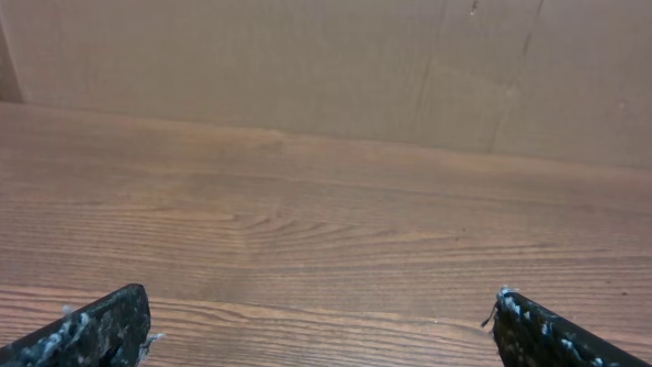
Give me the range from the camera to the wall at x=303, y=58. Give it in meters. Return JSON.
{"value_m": 0.566}
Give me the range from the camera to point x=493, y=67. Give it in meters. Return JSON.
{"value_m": 0.569}
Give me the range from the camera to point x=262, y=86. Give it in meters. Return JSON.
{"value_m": 0.586}
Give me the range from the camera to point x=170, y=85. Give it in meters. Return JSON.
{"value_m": 0.587}
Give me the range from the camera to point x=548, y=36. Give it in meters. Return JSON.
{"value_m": 0.546}
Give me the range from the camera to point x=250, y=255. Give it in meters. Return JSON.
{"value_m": 0.348}
